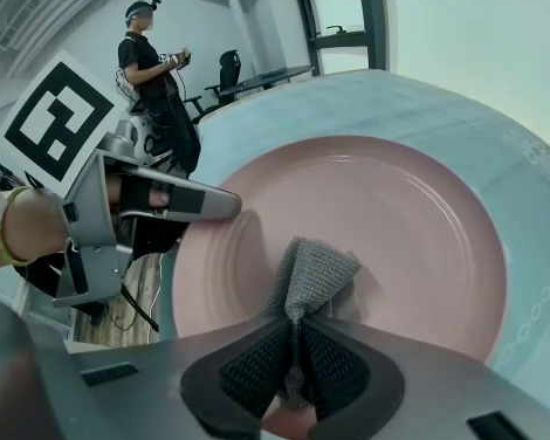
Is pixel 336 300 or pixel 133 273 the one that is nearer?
pixel 336 300

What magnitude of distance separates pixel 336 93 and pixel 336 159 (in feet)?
1.112

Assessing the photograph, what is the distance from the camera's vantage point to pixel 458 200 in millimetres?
107

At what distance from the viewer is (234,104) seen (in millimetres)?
606

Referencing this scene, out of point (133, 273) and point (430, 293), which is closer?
point (430, 293)

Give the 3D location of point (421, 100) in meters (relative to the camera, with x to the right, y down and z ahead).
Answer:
(0.316, -0.276, 0.274)

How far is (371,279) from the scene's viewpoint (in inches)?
4.66

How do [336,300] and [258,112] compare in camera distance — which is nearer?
[336,300]

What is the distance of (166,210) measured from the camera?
129 mm

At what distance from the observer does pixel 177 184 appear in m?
0.128

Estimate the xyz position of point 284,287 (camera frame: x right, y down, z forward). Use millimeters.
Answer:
(6, 46, 116)

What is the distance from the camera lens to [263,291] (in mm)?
140

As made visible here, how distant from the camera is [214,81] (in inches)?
80.55

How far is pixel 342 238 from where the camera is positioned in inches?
5.88

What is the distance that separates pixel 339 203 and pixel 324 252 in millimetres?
77

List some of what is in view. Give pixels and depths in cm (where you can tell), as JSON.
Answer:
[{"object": "person", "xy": [151, 49]}, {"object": "small grey cloth", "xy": [310, 274], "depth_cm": 10.9}]

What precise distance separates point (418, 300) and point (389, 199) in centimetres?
9.8

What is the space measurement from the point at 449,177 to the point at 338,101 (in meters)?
0.331
